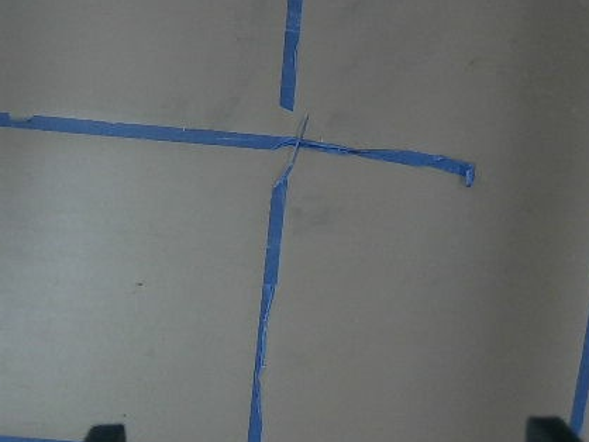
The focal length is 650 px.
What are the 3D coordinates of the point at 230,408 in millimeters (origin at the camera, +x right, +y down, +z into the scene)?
(-47, 137, 481)

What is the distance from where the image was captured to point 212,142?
449 millimetres

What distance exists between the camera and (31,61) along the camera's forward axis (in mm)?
434

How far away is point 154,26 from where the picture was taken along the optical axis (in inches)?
17.08

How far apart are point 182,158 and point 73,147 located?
0.246 feet

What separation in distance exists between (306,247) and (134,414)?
0.176 meters

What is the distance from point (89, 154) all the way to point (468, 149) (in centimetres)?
26.2

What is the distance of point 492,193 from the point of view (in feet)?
1.516

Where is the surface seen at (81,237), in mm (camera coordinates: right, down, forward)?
(-150, 11, 456)

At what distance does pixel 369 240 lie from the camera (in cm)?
46.4

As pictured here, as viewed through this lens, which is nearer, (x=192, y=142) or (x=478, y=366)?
(x=192, y=142)

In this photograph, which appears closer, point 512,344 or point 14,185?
point 14,185

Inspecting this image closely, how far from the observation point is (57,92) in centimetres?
43.8

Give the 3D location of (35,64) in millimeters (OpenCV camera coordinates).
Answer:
(-175, -106, 435)

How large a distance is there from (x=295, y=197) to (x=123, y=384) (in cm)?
18.5

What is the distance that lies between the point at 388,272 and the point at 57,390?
254mm

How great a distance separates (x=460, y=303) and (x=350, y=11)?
218mm

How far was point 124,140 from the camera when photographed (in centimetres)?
44.6

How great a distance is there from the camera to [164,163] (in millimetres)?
450

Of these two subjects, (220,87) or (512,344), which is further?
(512,344)

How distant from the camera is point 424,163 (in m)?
0.457
